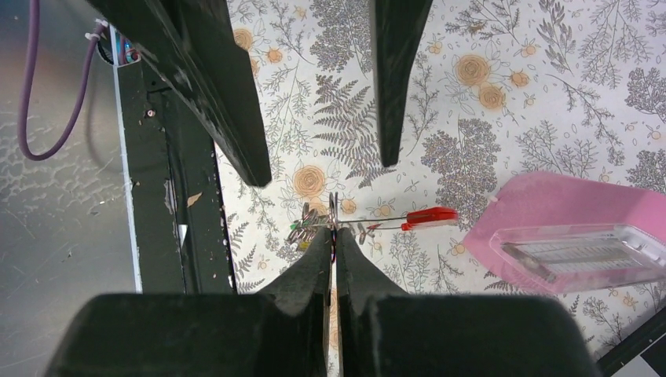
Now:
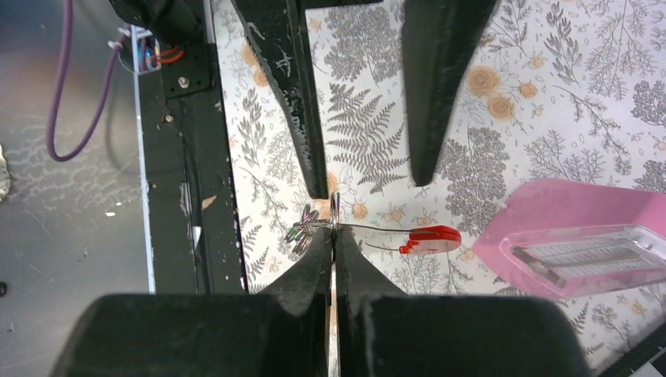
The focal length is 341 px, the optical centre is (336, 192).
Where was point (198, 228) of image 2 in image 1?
[184, 226]
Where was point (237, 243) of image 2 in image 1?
[224, 241]
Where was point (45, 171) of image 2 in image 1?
[24, 170]
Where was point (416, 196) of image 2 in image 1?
[406, 190]
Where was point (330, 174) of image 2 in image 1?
[317, 169]
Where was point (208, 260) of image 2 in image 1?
[195, 258]
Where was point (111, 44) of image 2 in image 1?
[88, 36]
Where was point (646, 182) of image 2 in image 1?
[639, 173]
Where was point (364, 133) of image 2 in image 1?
[351, 126]
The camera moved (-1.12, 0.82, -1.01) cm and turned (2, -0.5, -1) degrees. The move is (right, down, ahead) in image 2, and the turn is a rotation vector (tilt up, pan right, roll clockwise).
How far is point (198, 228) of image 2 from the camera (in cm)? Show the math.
In image 1: (184, 226)
Lens distortion: small
Corrected for the turn = (184, 226) rotated by (-2, 0.5, 1) degrees = (186, 235)
Parallax in x = 186 − 198 = -12 px
Pixels from centre = 186 − 336 = -150 px
Depth = (focal length × move right − pixels from centre × move ahead) / parallax = (341 × (-1.12) − (-150) × (-1.01)) / (-12) = (-381.92 − 151.5) / (-12) = -533.42 / (-12) = 44.5 cm
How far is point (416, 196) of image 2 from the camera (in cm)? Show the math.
In image 1: (406, 190)
Lens distortion: small
Corrected for the turn = (406, 190) rotated by (-2, 0.5, 1) degrees = (409, 203)
Parallax in x = 409 − 416 = -7 px, too small to triangulate
Depth by eye ≈ 41.1 cm
